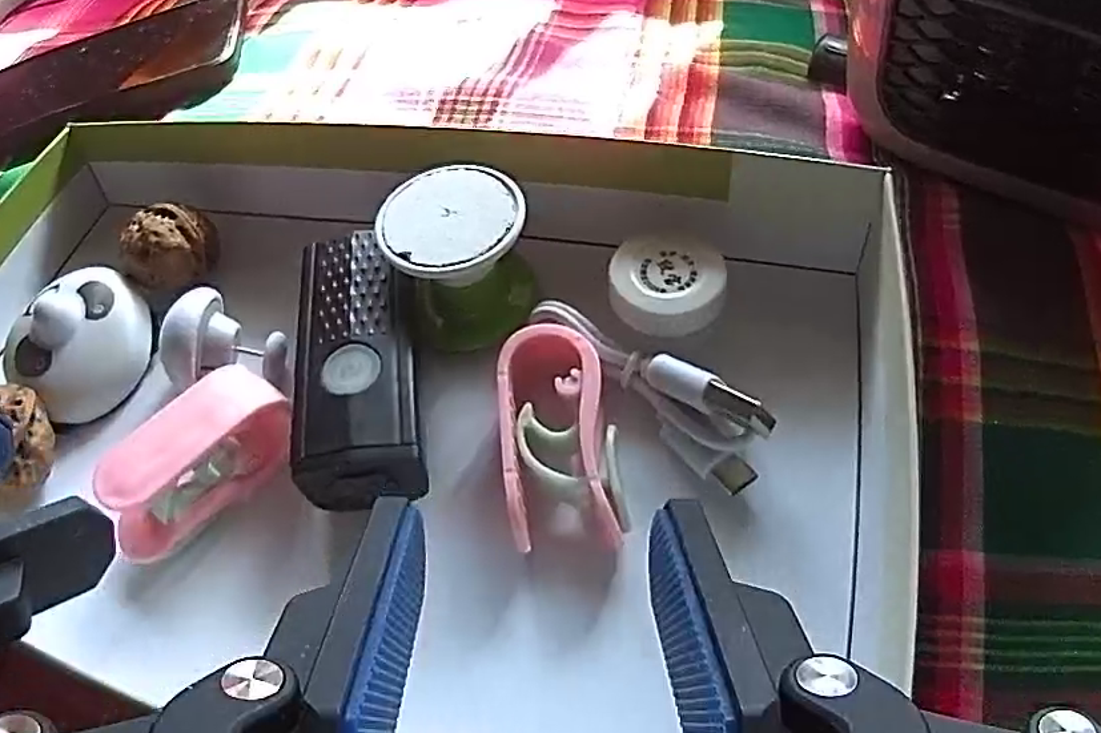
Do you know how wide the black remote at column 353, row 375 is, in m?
0.026 m

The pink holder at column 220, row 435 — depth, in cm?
15.9 cm

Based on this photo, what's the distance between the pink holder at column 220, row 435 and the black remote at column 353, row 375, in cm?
3.1 cm

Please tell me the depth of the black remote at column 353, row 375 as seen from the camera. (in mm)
165 mm

